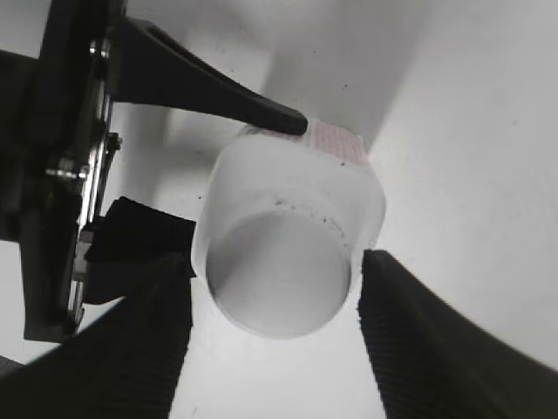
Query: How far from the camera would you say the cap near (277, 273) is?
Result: Depth: 10.9 cm.
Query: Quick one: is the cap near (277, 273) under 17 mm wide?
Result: no
